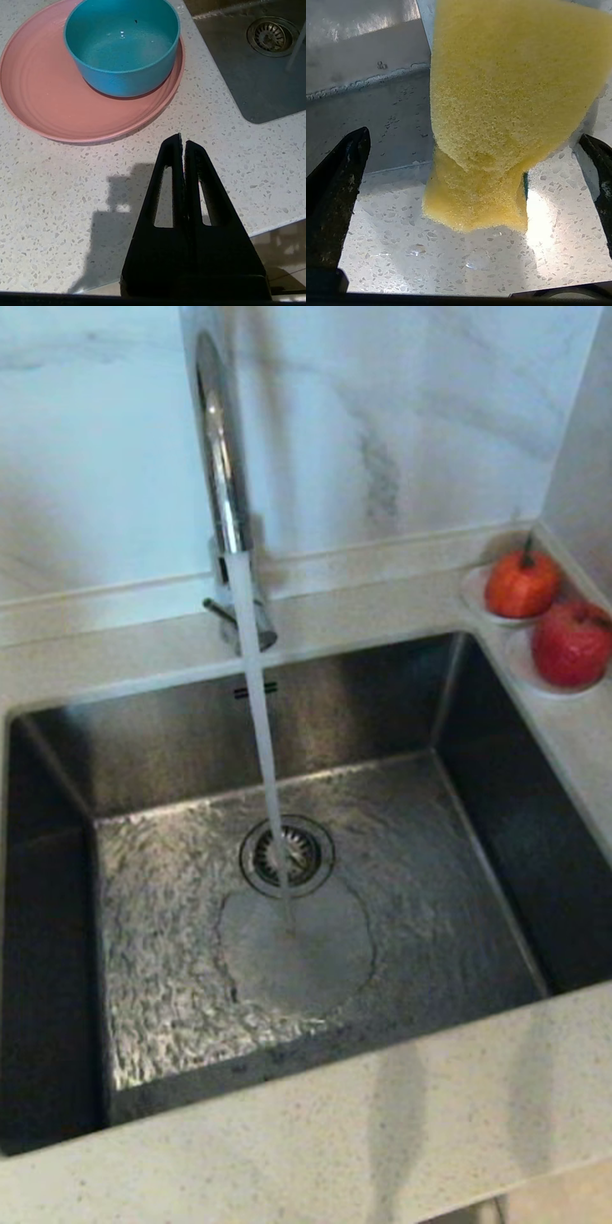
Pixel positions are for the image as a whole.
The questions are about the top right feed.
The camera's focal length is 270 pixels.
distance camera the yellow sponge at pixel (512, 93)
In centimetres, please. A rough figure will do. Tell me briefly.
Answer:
Looks like 11 centimetres.
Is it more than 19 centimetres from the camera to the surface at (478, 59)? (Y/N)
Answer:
N.
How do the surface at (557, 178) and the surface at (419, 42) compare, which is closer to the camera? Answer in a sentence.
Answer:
That's the surface at (557, 178).
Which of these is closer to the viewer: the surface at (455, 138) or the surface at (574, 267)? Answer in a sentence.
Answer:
That's the surface at (455, 138).
